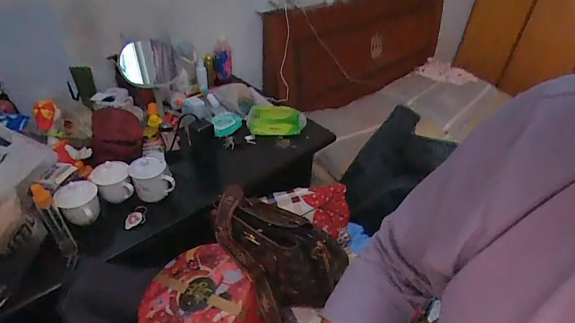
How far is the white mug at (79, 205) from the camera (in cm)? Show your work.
Edge pixels: (53, 203), (99, 203)
Physical size ≈ 10.4 cm
Size in the image = 99 - 53 = 46 px
Focal length ≈ 350 px
Depth = focal length × physical size / size in the image = 350 × 10.4 / 46 = 79.1 cm
